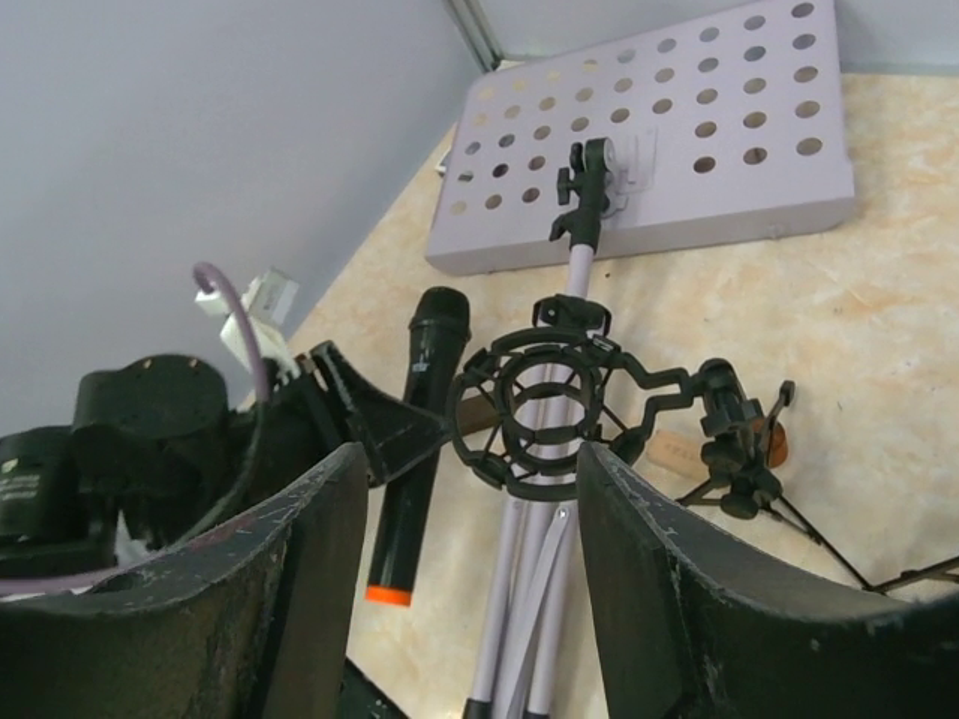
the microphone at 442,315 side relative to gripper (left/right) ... left
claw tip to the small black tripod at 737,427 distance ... 19cm
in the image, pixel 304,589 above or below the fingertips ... below
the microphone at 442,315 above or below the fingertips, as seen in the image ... above
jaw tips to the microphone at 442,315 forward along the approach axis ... 27cm
